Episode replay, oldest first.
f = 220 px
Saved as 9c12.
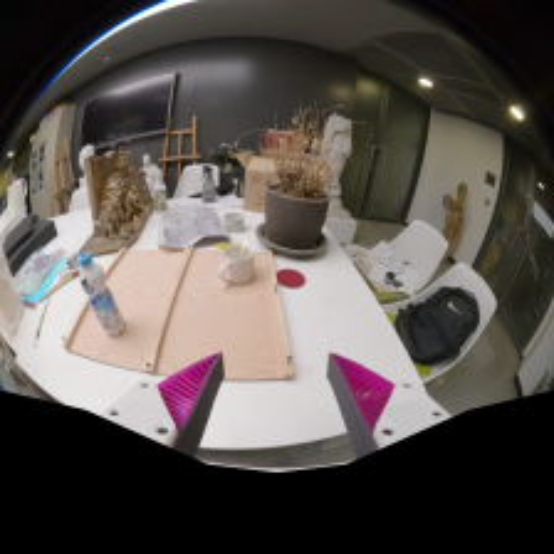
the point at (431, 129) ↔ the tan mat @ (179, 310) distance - 180.6 inches
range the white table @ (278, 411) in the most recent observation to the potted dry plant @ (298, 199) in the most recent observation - 22.6 inches
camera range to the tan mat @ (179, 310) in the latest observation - 19.2 inches
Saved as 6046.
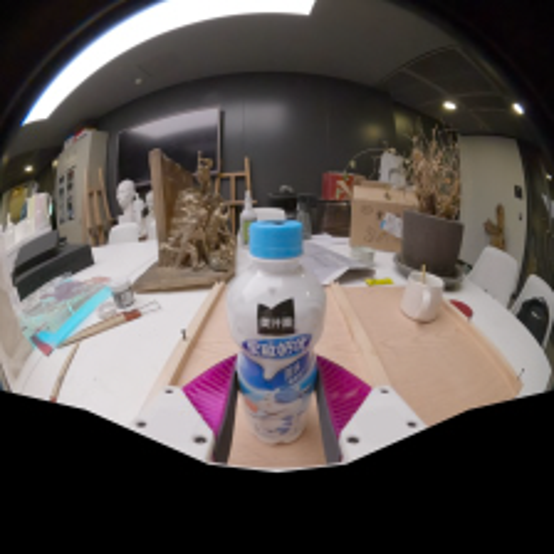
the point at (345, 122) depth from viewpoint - 81.4 inches
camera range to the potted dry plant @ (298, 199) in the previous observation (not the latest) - 25.2 inches
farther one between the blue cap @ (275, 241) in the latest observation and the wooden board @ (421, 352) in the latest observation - the wooden board
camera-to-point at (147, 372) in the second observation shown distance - 9.8 inches
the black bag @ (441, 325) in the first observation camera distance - 28.4 inches
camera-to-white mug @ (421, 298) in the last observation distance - 13.6 inches
